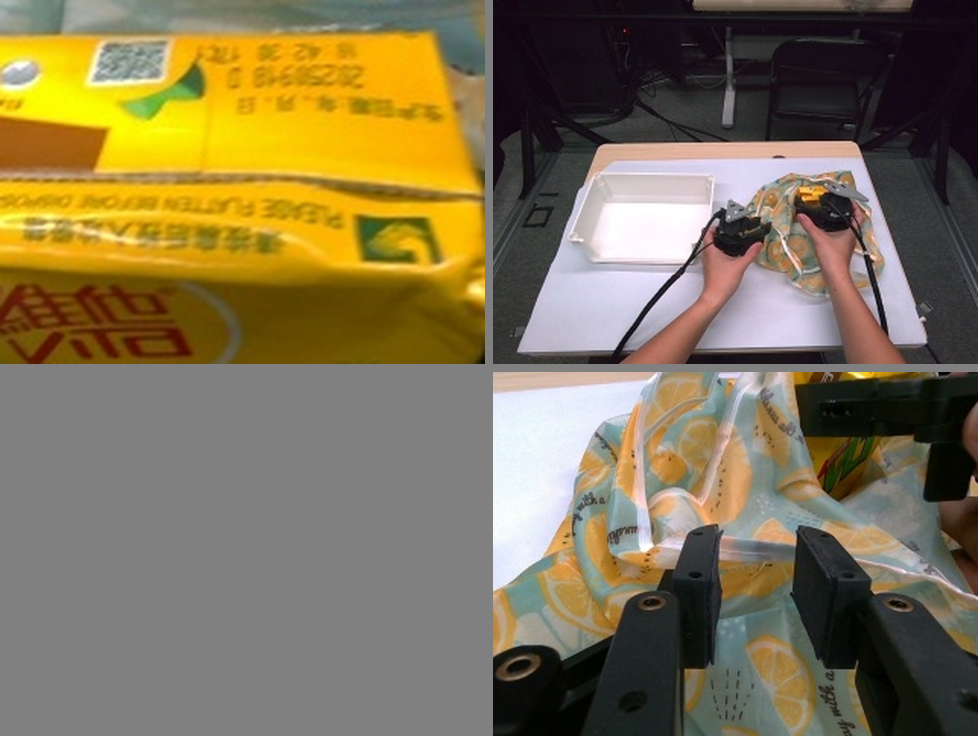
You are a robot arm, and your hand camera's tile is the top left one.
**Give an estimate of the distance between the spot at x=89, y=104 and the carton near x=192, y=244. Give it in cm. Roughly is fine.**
2cm

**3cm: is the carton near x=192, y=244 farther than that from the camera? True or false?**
true

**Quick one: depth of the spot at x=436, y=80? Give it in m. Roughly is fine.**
0.08m

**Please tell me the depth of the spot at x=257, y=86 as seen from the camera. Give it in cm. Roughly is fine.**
7cm

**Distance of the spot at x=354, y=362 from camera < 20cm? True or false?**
true

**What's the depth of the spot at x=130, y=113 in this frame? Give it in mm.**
69mm

